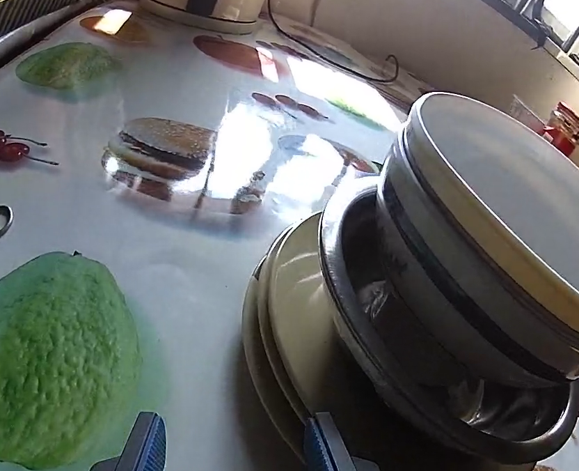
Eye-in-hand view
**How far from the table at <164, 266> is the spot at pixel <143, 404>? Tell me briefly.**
Straight line: 0.065 m.

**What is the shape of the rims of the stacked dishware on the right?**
The rims of the stacked dishware are round.

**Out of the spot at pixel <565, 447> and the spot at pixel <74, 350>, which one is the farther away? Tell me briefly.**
The spot at pixel <565, 447> is farther.

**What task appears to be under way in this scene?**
Handling stacked dishware on a table.

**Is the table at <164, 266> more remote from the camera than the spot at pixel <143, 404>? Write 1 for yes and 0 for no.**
1

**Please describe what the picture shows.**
The picture shows a tilted stack of bowls and plates on a glossy, light-coloured table surface decorated with food images, with dark gripper tips visible at the bottom edge.

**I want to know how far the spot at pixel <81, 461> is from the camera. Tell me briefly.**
Somewhere near 0.108 m.

